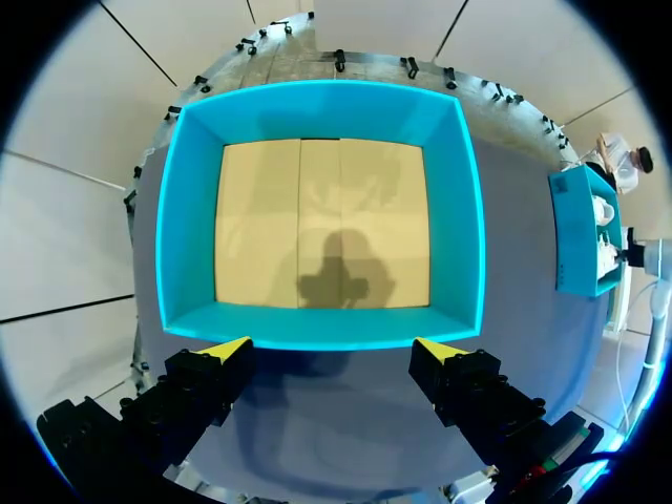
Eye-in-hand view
From where the picture was taken, the surface at (353,348) is about 20.3 centimetres away.
Comparing how far the surface at (190,289) and the surface at (474,166) are from the camera, the farther is the surface at (190,289).
Along the camera's viewing axis, the surface at (354,195) is 33.8 centimetres out.
The surface at (204,299) and the surface at (474,166) are 41.4 centimetres apart.
From the surface at (354,195) to the surface at (307,422) it is 42.6 centimetres.
